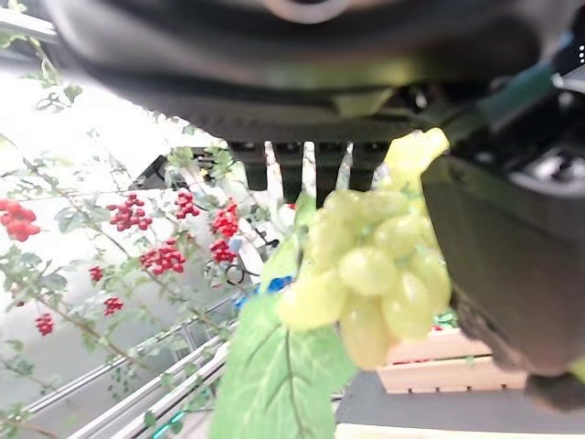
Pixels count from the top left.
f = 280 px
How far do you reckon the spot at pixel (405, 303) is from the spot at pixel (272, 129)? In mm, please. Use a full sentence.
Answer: The Euclidean distance from the spot at pixel (405, 303) to the spot at pixel (272, 129) measures 67 mm.
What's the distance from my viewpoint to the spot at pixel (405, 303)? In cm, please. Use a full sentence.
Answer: From the viewpoint of this photo, the spot at pixel (405, 303) is 9.1 cm away.
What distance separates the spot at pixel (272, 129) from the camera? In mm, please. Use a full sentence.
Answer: Relative to the camera, the spot at pixel (272, 129) sits at a depth of 67 mm.
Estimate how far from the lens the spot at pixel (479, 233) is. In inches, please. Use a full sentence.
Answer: From where the picture was taken, the spot at pixel (479, 233) is about 2.6 in away.
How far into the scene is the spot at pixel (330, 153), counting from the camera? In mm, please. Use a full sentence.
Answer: The range from the camera to the spot at pixel (330, 153) is 102 mm.
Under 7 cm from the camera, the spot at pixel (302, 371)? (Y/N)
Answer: N
